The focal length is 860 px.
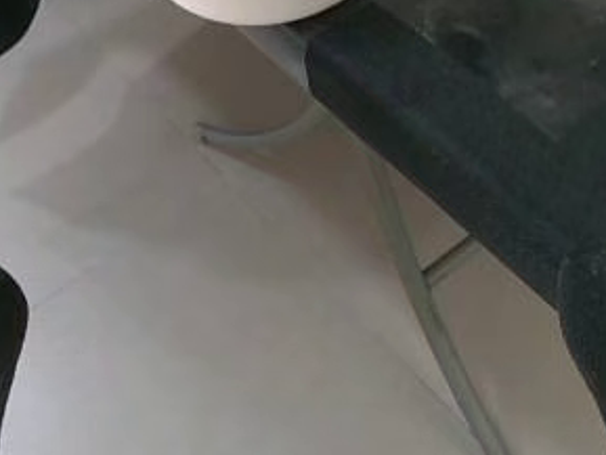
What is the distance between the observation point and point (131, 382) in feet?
2.865

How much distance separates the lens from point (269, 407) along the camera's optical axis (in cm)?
85.2

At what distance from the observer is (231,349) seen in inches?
34.72

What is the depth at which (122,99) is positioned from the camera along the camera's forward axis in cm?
108.1

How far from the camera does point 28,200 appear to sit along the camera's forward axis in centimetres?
100.5

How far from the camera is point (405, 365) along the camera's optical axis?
2.839 ft

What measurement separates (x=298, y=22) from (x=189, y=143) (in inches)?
32.40

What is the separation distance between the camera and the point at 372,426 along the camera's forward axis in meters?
0.840

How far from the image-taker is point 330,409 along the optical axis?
33.40 inches

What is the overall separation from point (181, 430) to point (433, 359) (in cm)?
25.9

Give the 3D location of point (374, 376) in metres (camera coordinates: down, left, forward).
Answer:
(0.147, -0.068, 0.862)

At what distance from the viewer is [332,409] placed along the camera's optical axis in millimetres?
848

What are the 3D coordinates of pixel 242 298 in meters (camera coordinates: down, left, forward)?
(0.076, 0.066, 0.910)

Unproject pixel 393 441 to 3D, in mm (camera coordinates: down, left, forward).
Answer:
(204, -84, 833)
